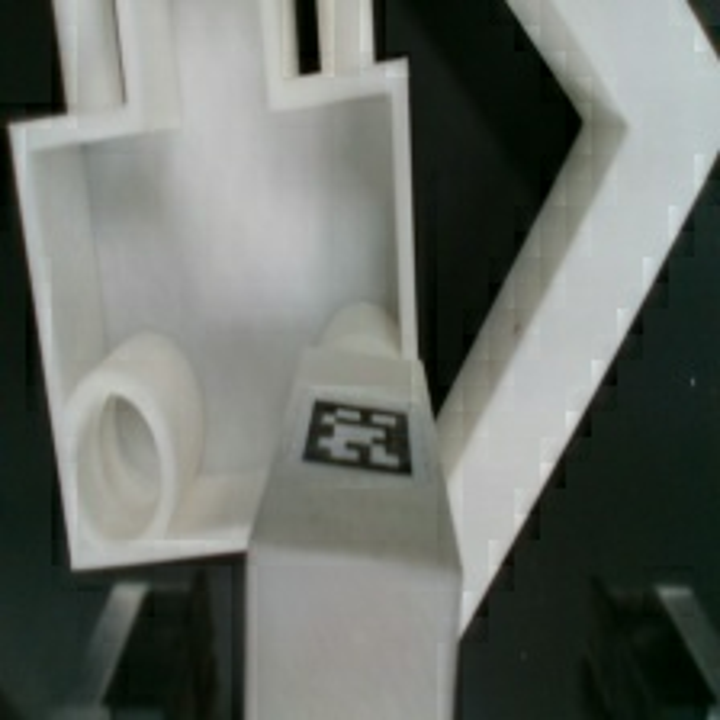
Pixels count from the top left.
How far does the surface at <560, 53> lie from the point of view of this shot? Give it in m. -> 0.135 m.
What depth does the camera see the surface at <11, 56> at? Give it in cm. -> 15.4 cm.
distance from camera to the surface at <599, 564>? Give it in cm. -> 17.3 cm.
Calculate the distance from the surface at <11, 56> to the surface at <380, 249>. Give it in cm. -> 11.7 cm.
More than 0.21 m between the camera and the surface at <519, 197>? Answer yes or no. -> No.
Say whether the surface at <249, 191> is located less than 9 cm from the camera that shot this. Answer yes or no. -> No.
